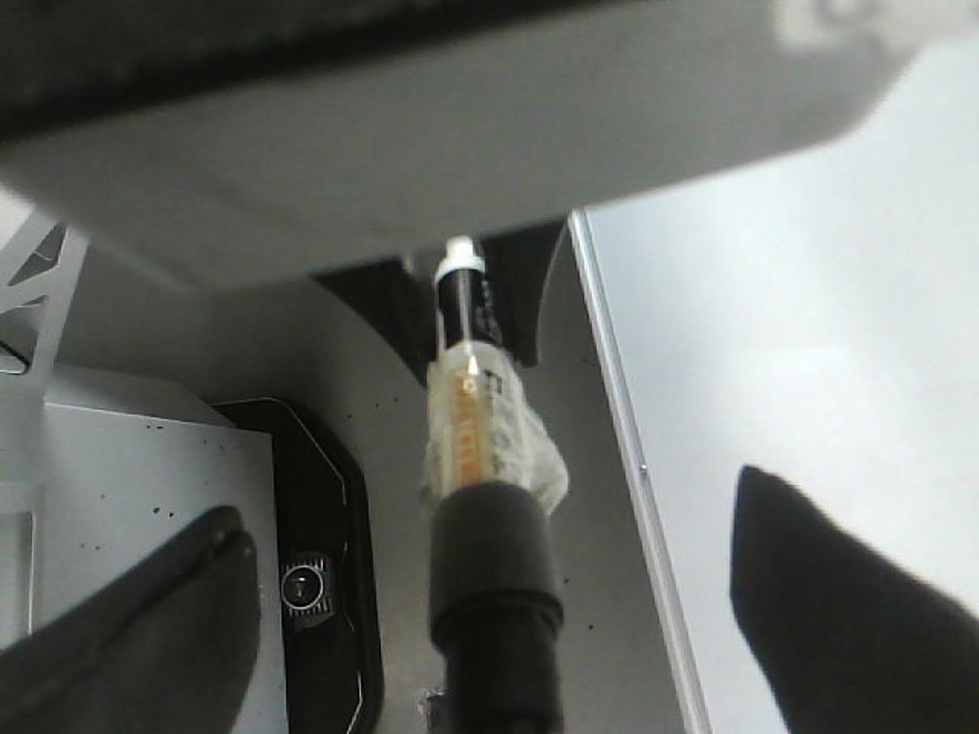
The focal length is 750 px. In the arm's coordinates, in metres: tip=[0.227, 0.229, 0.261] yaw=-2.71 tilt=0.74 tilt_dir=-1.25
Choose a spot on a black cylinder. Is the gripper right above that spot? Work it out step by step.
Black cylinder: pixel (493, 587)
Going straight down, the gripper lands at: (504, 556)
Offset right in the picture ≈ -0.004 m
Offset up in the picture ≈ -0.006 m
Picture right, in the arm's axes = (cos(yaw), sin(yaw)) = (cos(-2.71), sin(-2.71)) = (-0.908, -0.418)
Picture up, in the arm's axes = (-sin(yaw), cos(yaw)) = (0.418, -0.908)
Move = offset right × picture right + offset up × picture up = -0.004 × (-0.908, -0.418) + (-0.006) × (0.418, -0.908) = (0.001, 0.007) m
Target = tip + move = (0.227, 0.229) + (0.001, 0.007) = (0.228, 0.236) m
Distance to move = √(0.001² + 0.007²) = 0.007 m
Lined up (within 0.02 m)? 0.007 < 0.02, so yes
